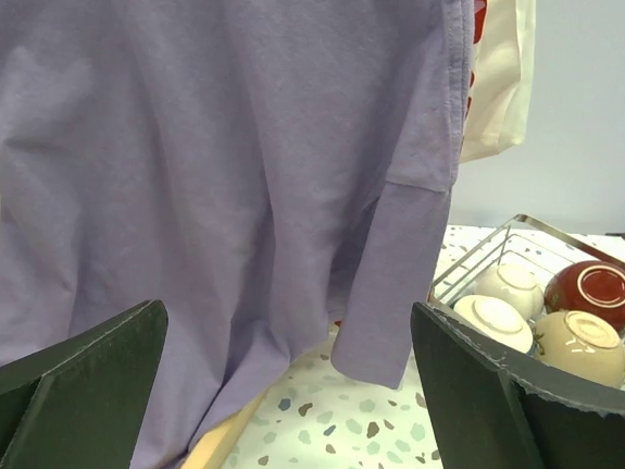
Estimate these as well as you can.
farther from lens, the point at (x=523, y=20) or the point at (x=35, y=153) ... the point at (x=523, y=20)
the point at (x=433, y=103) depth estimate ... 24.7 centimeters
the point at (x=35, y=153) ↔ the point at (x=433, y=103) distance ... 26.5 centimeters
range the point at (x=262, y=193) to the point at (x=545, y=301) ... 48.0 centimeters
distance camera to the point at (x=545, y=301) ... 59.8 centimeters
camera range to the point at (x=308, y=187) ... 29.2 centimeters
the point at (x=530, y=402) or the point at (x=262, y=193) nearer camera ... the point at (x=530, y=402)
